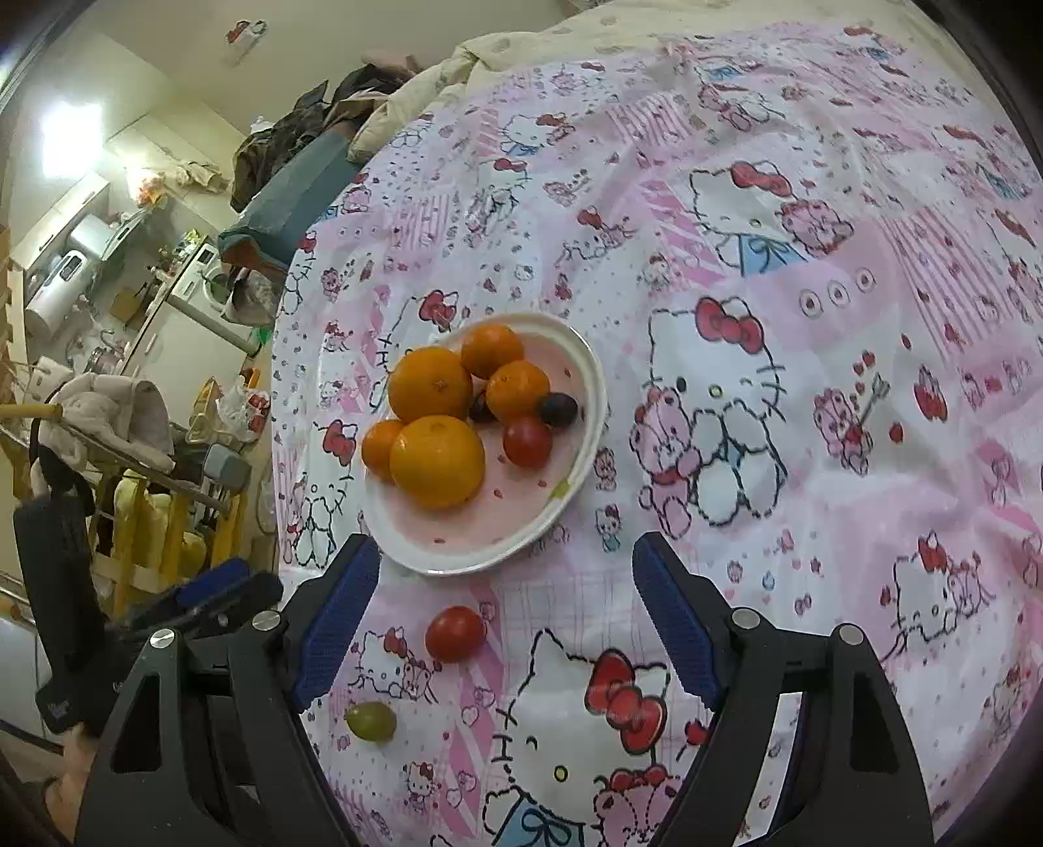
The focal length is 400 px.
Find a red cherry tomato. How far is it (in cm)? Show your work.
Location: (527, 442)
Opposite edges: (527, 417), (527, 470)
Size in the image = 470 - 417 = 53 px
Physical size ≈ 3.2 cm
Depth = focal length * physical size / size in the image = 400 * 3.2 / 53 = 24.2 cm
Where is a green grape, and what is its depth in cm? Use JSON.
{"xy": [370, 722], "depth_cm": 20.0}
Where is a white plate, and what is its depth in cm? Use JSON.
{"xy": [450, 561], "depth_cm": 22.6}
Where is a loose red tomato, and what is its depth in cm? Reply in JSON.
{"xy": [455, 634], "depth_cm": 21.0}
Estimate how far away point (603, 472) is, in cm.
22.0
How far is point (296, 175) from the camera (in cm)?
50.3
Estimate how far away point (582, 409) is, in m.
0.240
